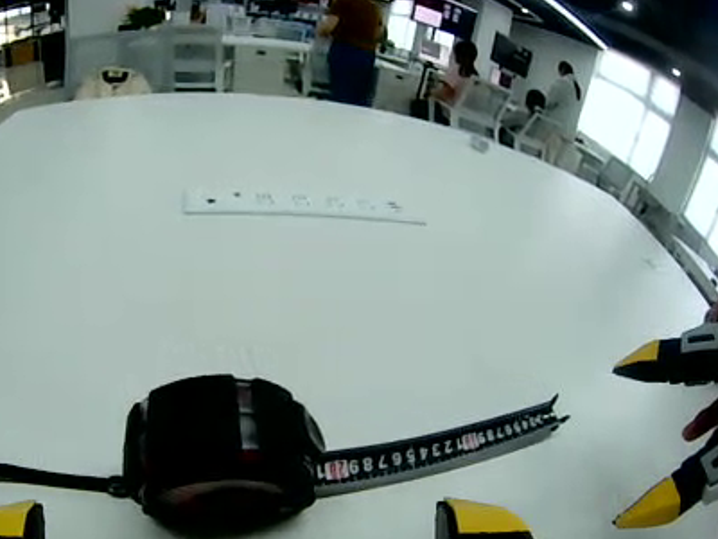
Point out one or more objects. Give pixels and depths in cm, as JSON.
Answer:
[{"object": "black tape measure", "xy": [221, 451], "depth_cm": 11.1}]

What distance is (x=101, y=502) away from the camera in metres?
0.133

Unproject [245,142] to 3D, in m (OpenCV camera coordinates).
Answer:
(-0.167, -0.202, 0.553)

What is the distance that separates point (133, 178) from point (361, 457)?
0.397 meters

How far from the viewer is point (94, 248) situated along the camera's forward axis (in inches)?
10.94

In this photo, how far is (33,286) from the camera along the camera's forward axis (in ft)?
0.731

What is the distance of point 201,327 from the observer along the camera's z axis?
0.246 m

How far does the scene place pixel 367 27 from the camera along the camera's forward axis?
7.663 ft

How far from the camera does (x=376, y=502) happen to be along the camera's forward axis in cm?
18.6

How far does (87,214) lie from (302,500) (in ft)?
1.128

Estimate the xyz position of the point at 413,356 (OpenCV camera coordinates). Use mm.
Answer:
(44, 65, 287)

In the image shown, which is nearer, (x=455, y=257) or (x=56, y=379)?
(x=56, y=379)

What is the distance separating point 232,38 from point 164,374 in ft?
10.473

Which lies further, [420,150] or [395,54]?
[395,54]

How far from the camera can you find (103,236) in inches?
11.58

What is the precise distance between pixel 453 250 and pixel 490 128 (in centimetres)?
275.7

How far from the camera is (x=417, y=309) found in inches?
13.15

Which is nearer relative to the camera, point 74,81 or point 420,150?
point 420,150
